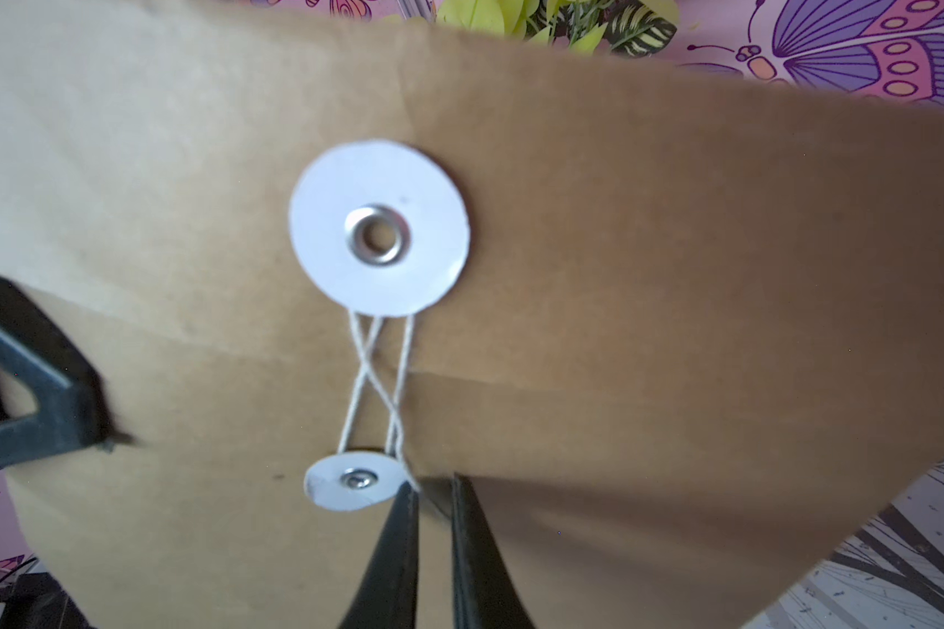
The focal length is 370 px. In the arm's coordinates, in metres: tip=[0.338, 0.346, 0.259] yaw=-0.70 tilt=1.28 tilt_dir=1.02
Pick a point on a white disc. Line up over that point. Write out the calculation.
White disc: pixel (379, 226)
Spot straight below the gripper: (435, 503)
Error right in the picture: about 0.023 m, ignoring height (the point only appears left of the landing spot because of the viewpoint)
Error up in the picture: about 0.014 m
Picture right, in the arm's axes = (cos(yaw), sin(yaw)) = (cos(-0.70), sin(-0.70)) = (0.765, -0.644)
Picture up, in the arm's axes = (-sin(yaw), cos(yaw)) = (0.644, 0.765)
Move = error right * picture right + error up * picture up = 0.023 * (0.765, -0.644) + 0.014 * (0.644, 0.765) = (0.027, -0.004) m
Goal = tip + move = (0.338, 0.346) + (0.027, -0.004) = (0.365, 0.342) m
Length of the move = sqrt(0.027^2 + (-0.004)^2) = 0.027 m
Lined up already (within 0.02 m)? 0.027 >= 0.02, so no
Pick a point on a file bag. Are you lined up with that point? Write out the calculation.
File bag: pixel (658, 223)
Spot straight below the gripper: (435, 503)
Error right in the picture: about 0.061 m
Error up in the picture: about 0.015 m
Picture right, in the arm's axes = (cos(yaw), sin(yaw)) = (cos(-0.70), sin(-0.70)) = (0.765, -0.644)
Picture up, in the arm's axes = (-sin(yaw), cos(yaw)) = (0.644, 0.765)
Move = error right * picture right + error up * picture up = 0.061 * (0.765, -0.644) + 0.015 * (0.644, 0.765) = (0.056, -0.028) m
Goal = tip + move = (0.338, 0.346) + (0.056, -0.028) = (0.394, 0.318) m
Length of the move = sqrt(0.056^2 + (-0.028)^2) = 0.063 m
Lined up (within 0.02 m)? 0.063 >= 0.02, so no
